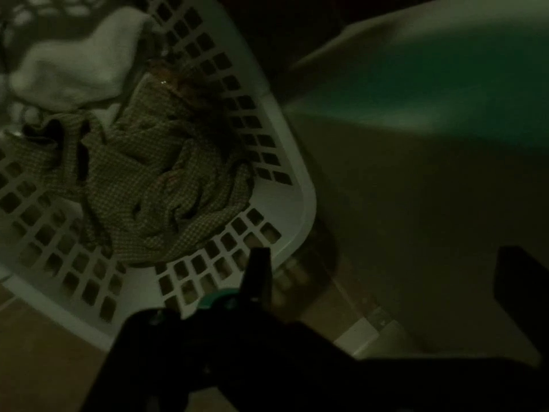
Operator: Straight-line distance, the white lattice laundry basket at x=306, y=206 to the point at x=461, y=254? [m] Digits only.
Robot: 0.290
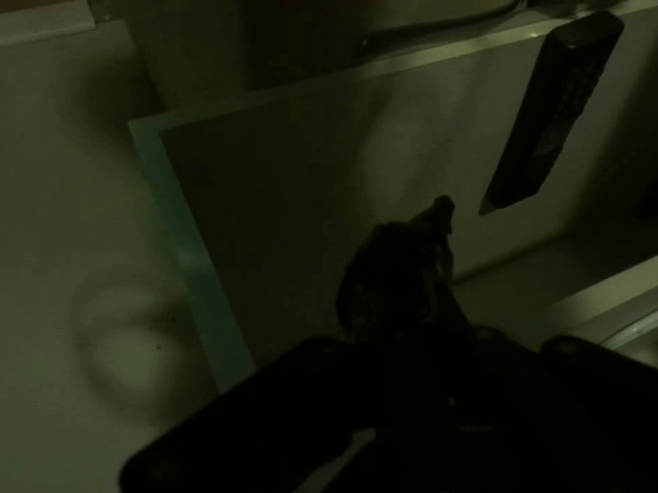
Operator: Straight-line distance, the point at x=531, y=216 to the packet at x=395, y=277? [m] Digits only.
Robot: 0.513
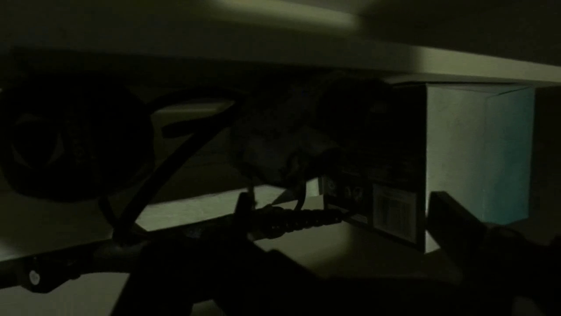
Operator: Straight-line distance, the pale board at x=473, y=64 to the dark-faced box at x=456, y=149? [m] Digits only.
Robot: 0.053
